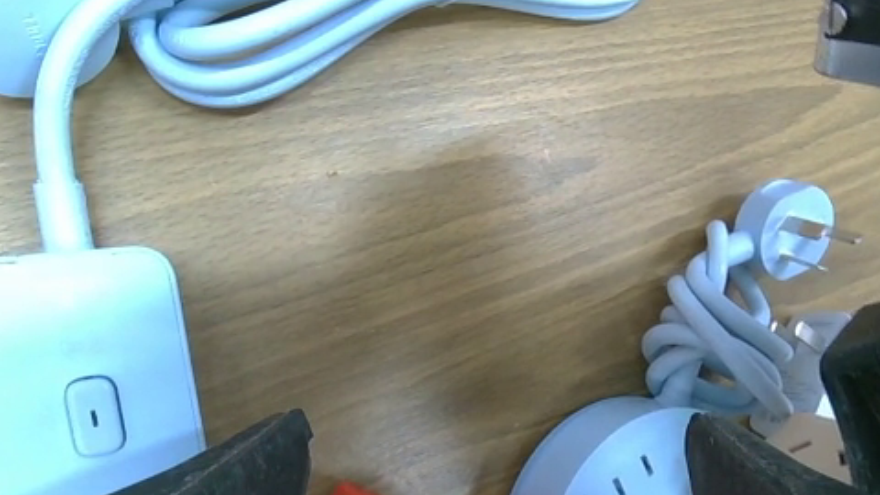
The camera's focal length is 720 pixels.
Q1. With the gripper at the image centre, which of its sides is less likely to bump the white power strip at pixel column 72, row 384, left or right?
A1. right

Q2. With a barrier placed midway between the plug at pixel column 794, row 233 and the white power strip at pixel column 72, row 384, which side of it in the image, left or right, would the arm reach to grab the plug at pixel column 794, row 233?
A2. right

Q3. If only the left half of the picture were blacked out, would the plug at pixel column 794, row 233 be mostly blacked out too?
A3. no

